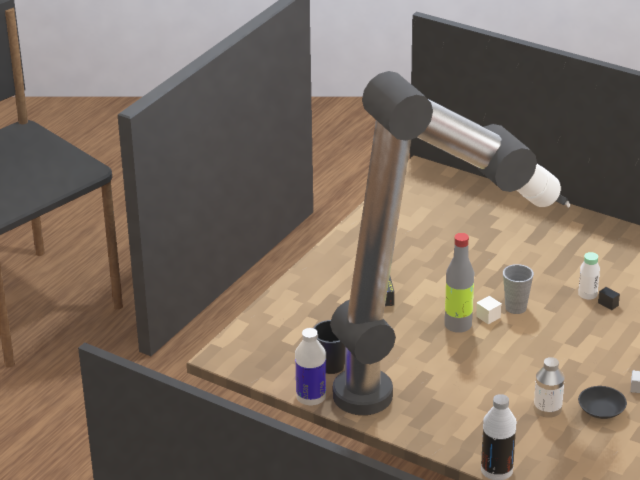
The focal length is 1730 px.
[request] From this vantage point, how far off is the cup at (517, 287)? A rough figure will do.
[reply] 3.8 metres
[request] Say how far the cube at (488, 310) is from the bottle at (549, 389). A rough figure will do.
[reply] 0.3 metres
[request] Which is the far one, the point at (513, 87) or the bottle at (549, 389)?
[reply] The point at (513, 87)
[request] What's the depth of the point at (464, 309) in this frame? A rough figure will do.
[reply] 3.7 metres
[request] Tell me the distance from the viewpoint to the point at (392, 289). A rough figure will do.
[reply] 3.8 metres
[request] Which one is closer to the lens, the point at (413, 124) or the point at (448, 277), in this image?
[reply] The point at (413, 124)
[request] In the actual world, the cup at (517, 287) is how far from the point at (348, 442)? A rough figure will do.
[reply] 0.9 metres
